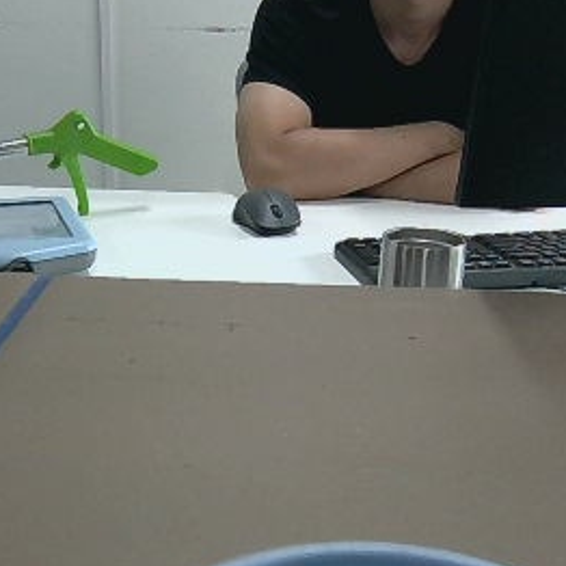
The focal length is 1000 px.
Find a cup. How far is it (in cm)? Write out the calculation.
Pixel: (422, 258)
Edge pixels: (381, 257), (463, 257)
Size in the image = 463 - 381 = 82 px
Real size: about 5.5 cm
Depth = focal length * real size / size in the image = 1000 * 5.5 / 82 = 67.1 cm
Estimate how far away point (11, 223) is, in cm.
102.7
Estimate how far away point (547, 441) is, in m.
0.442
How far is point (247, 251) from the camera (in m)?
1.068
